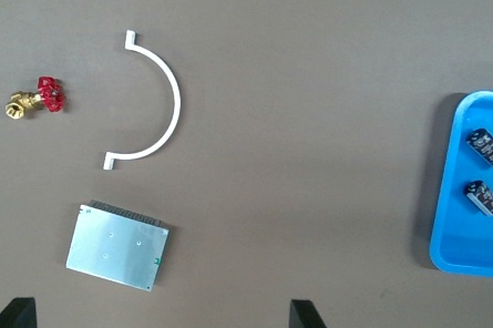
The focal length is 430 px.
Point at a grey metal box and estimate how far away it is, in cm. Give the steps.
Pixel: (116, 247)
Edges: (73, 232), (162, 257)
Size in the image = sqrt((162 - 73)^2 + (257 - 232)^2) = 92 px
Real size ≈ 13.2 cm
Distance = focal length * real size / size in the image = 430 * 13.2 / 92 = 61.7 cm
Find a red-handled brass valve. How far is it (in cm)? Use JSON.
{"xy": [37, 99], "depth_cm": 59.6}
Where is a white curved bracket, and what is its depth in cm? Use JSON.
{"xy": [176, 100], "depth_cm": 60.8}
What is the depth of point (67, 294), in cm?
66.8
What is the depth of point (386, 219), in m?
0.642
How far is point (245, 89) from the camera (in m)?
0.619
